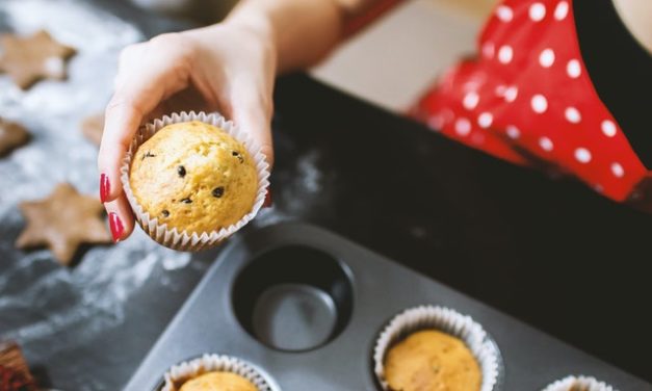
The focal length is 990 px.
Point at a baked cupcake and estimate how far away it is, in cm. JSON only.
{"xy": [193, 180], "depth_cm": 48.4}
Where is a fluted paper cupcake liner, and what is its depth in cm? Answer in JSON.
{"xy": [183, 235], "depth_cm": 48.7}
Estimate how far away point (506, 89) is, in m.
0.636
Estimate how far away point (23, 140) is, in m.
0.607
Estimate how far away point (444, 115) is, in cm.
70.3
